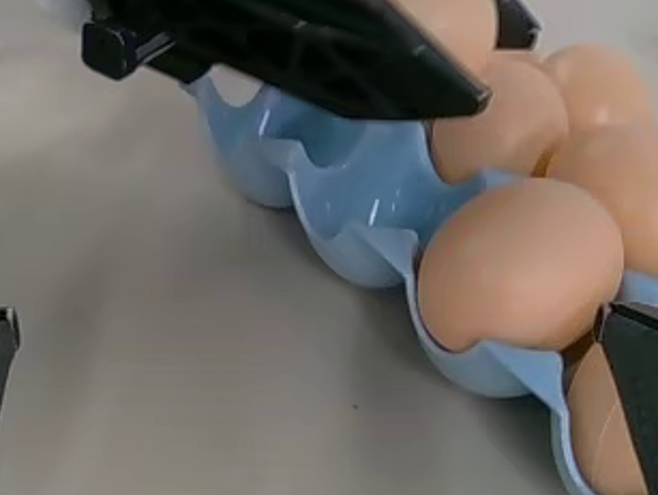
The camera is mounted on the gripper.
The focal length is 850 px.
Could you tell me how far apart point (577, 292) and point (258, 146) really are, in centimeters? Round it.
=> About 9 centimeters.
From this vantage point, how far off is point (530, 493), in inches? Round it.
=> About 8 inches.
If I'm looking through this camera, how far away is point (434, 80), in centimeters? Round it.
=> About 19 centimeters.
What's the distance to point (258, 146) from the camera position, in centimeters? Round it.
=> About 24 centimeters.
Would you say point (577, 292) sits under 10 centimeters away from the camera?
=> No.
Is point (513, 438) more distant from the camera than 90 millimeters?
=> Yes.
